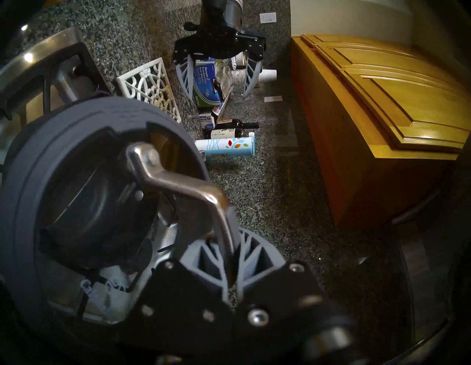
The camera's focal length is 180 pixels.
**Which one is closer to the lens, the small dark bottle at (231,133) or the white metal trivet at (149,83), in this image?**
white metal trivet

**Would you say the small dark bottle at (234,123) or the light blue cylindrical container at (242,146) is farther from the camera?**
small dark bottle

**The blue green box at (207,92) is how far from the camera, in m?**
0.601

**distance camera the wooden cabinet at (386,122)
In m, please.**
0.331

